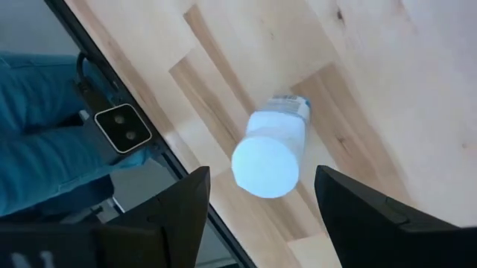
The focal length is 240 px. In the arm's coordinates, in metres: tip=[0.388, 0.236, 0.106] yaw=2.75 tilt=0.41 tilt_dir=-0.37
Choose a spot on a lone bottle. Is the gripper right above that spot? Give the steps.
Lone bottle: at (270, 152)
Spot straight below the gripper: (279, 156)
Gap right in the image ≈ -0.006 m
Gap up in the image ≈ 0.002 m
Image right, in the arm's axes = (cos(yaw), sin(yaw)) = (cos(2.75), sin(2.75)) = (-0.924, 0.382)
Image up, in the arm's axes = (-sin(yaw), cos(yaw)) = (-0.382, -0.924)
Move = gap right · image right + gap up · image up = -0.006 · (-0.924, 0.382) + 0.002 · (-0.382, -0.924) = (0.005, -0.004) m
Target = tip + move = (0.388, 0.236) + (0.005, -0.004) = (0.393, 0.232) m
Distance to move = √(0.005² + (-0.004)²) = 0.006 m
Lined up (within 0.02 m)? 0.006 < 0.02, so yes
